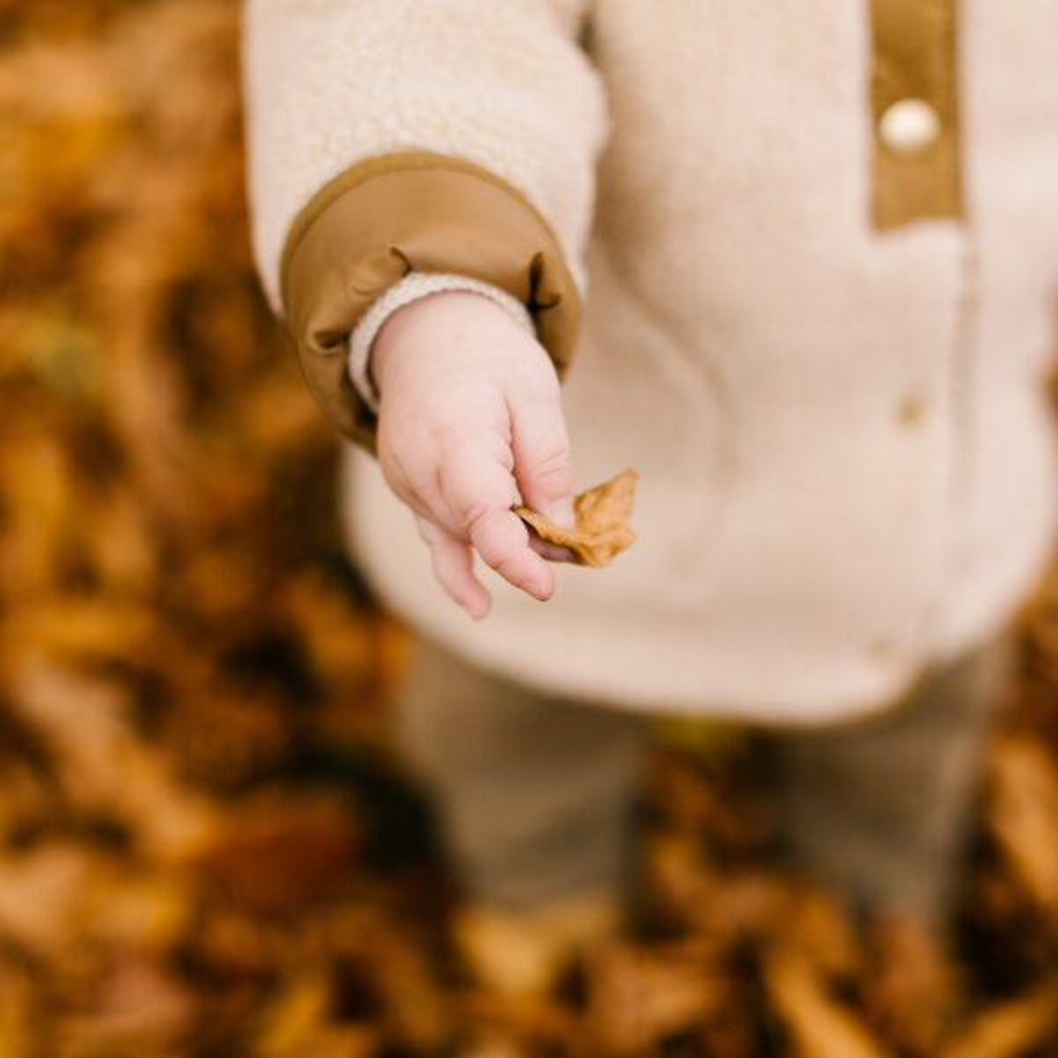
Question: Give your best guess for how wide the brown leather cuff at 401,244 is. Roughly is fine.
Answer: 0.08 m

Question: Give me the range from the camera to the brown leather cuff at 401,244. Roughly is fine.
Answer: 0.59 m

